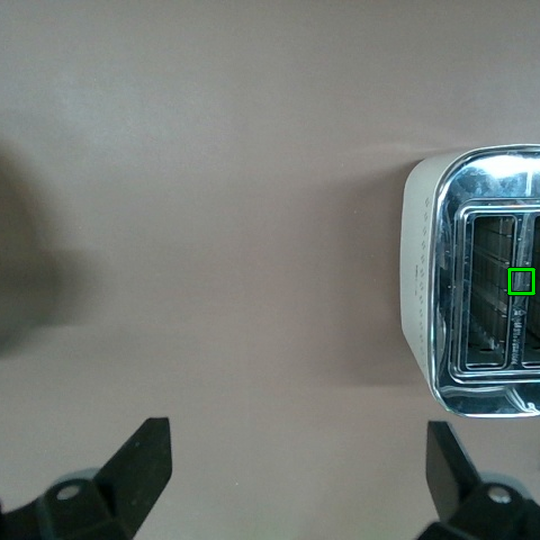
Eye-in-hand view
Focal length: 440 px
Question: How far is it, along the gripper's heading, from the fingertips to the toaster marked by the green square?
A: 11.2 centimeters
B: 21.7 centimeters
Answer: B

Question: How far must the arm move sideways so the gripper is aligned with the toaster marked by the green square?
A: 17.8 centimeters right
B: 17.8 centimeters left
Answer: A

